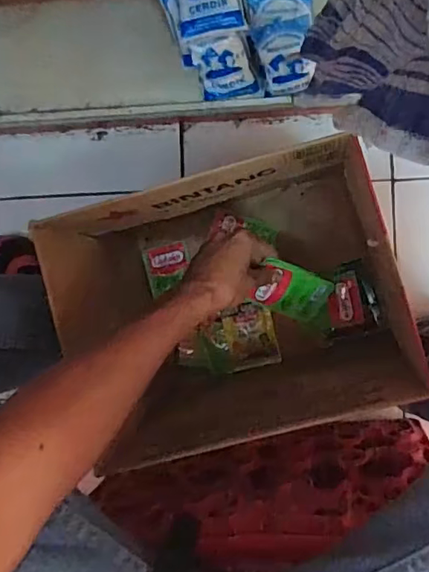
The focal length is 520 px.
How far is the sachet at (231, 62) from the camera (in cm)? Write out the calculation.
Edge pixels: (218, 36), (236, 98)
Real size ≈ 8.2 cm
Apparent size = √((236 - 218)² + (98 - 36)²) = 65 px
Distance = focal length × real size / apparent size = 520 × 8.2 / 65 = 65.6 cm
